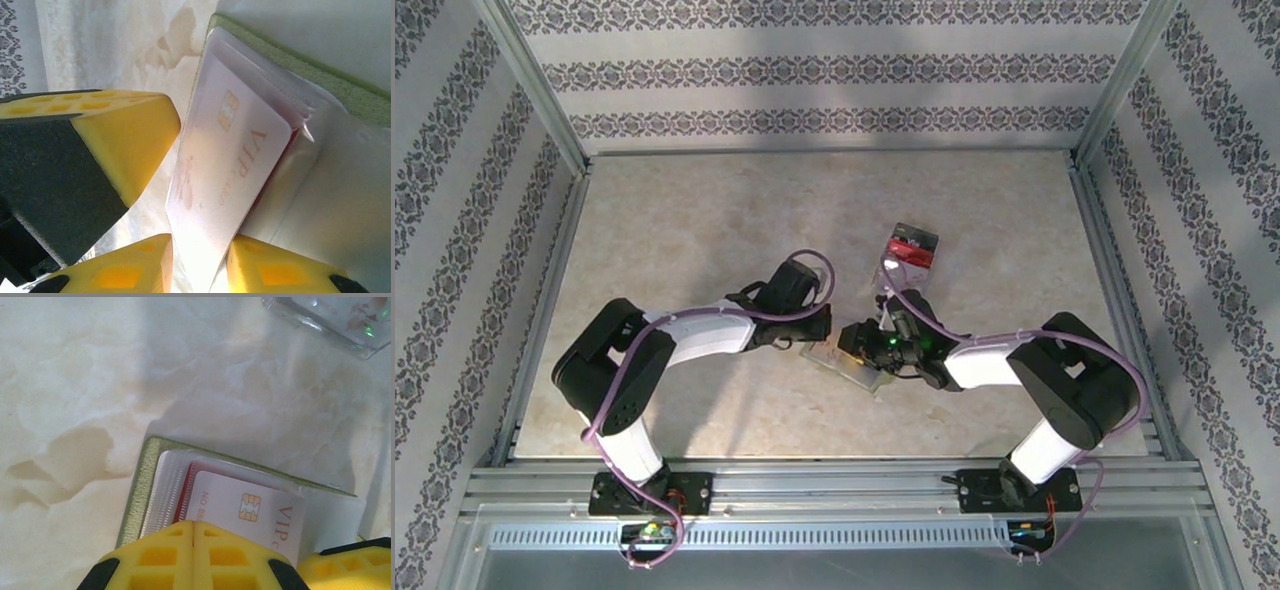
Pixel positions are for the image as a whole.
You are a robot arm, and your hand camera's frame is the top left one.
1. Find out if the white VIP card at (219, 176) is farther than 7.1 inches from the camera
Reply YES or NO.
NO
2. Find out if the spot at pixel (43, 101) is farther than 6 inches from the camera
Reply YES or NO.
NO
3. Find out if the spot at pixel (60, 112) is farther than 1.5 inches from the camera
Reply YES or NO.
YES
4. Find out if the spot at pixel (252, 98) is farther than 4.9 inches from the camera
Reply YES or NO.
NO
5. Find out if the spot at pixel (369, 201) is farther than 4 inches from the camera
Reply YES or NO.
NO
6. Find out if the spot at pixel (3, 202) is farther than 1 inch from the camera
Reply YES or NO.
YES
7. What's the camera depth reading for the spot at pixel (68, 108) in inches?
3.7 inches
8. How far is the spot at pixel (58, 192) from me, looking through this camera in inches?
3.4 inches
